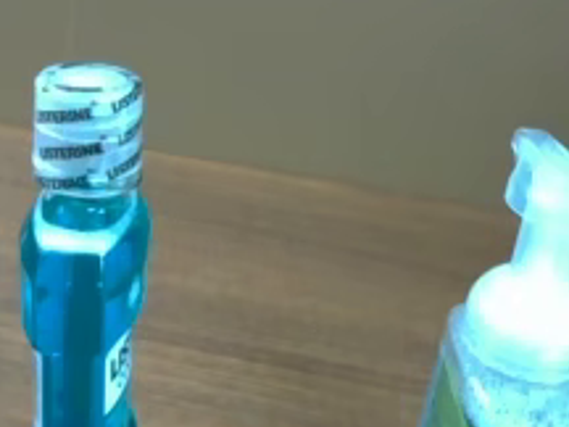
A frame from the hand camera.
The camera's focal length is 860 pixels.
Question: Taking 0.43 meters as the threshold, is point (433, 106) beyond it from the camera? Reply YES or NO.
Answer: YES

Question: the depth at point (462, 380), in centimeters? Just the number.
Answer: 26.8

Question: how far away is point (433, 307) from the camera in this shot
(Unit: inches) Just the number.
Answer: 19.3

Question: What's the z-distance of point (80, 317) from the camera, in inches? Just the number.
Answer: 9.8

